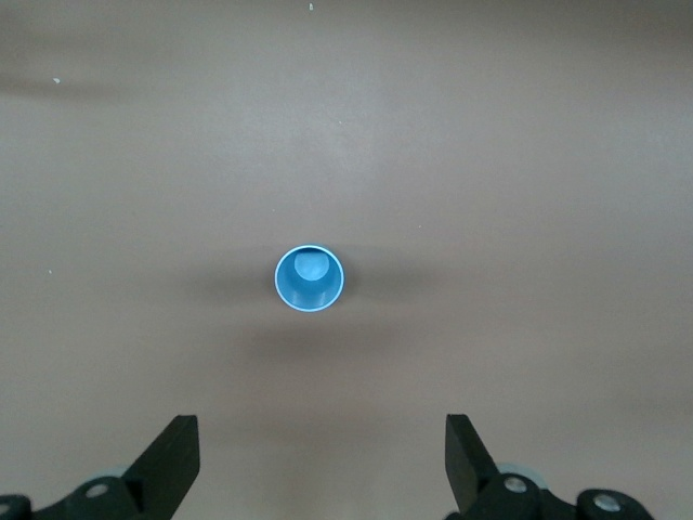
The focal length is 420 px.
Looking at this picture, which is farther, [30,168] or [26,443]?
[26,443]

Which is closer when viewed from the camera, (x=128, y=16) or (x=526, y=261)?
(x=128, y=16)

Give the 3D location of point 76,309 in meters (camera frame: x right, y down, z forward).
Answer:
(-0.373, 0.061, 0.567)

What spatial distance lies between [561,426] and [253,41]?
2.324 ft

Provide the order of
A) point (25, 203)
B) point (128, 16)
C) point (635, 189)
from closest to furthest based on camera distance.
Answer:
point (128, 16) < point (25, 203) < point (635, 189)

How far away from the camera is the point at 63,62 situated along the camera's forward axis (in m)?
0.505

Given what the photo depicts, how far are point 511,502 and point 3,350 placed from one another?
702mm

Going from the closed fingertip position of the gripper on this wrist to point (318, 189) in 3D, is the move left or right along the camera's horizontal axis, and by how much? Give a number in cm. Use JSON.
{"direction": "left", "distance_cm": 3.1}

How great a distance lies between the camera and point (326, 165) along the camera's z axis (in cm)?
55.2

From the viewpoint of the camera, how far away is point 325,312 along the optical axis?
0.593m

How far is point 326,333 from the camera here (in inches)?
23.60

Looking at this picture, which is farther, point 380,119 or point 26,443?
point 26,443

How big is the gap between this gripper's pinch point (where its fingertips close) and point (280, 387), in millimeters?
470

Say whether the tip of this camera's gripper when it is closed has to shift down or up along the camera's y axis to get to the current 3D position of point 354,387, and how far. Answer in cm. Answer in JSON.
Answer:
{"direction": "down", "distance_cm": 11.8}

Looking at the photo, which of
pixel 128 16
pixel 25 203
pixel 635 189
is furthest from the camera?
pixel 635 189

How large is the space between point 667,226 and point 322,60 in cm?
53.8

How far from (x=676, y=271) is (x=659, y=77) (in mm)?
275

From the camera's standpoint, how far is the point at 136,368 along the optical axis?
0.590 metres

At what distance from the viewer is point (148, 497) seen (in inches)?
4.54

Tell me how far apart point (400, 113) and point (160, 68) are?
0.303m

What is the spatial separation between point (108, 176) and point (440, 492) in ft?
2.204

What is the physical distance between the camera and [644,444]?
672 millimetres

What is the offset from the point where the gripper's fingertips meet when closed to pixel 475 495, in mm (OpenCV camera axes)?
(45, 1, -50)

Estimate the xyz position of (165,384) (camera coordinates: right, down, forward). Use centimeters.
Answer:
(-26.4, 17.1, 59.7)

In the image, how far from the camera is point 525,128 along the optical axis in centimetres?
55.9

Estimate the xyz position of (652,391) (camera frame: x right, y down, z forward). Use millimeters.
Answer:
(475, 199, 653)

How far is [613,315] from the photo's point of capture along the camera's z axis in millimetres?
623
